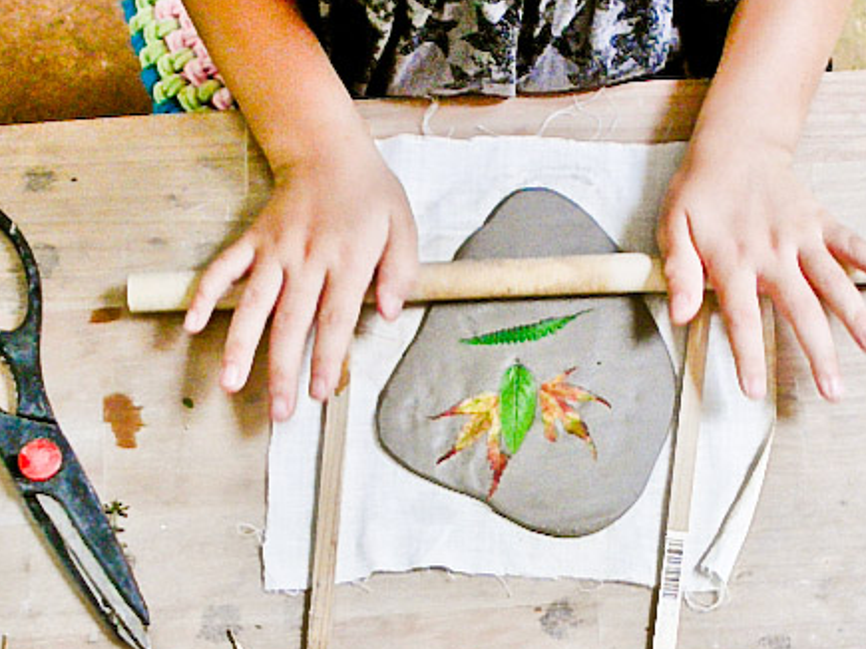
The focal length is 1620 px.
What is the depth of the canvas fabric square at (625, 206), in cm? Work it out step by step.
Opposite edges: (271, 430), (773, 427)
True span ~ 24.1 cm
Span in the image = sqrt((773 - 271)**2 + (430 - 427)**2) = 502 px
Distance = focal length * true span / span in the image = 1620 * 24.1 / 502 = 77.8 cm
